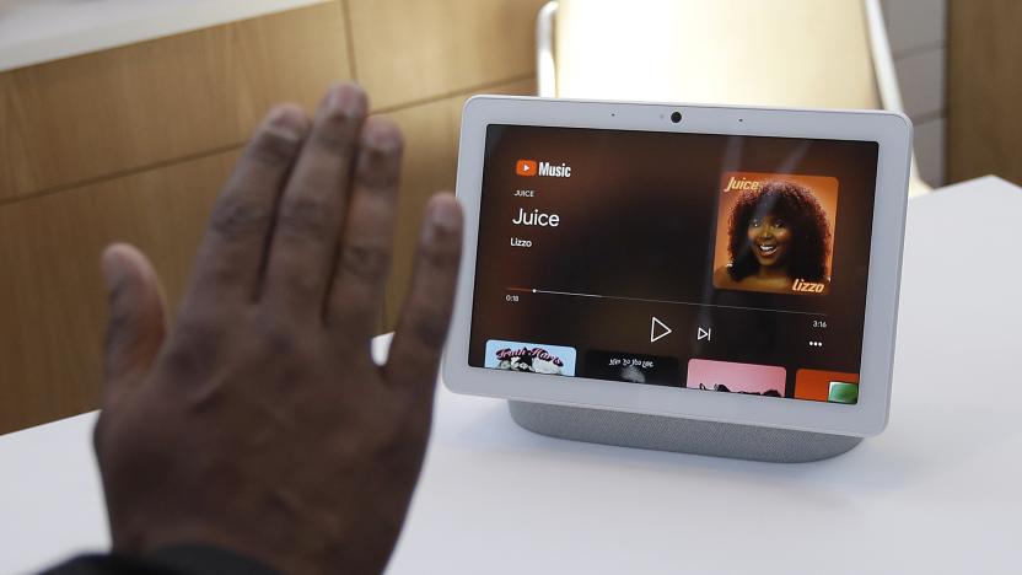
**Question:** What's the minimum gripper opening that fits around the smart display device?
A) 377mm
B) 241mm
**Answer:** B)

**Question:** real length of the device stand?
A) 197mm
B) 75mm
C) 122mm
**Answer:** A)

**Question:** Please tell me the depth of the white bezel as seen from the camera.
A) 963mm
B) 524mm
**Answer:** A)

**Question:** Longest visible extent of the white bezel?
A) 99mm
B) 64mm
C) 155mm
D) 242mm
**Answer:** D)

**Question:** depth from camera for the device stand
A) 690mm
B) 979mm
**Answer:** B)

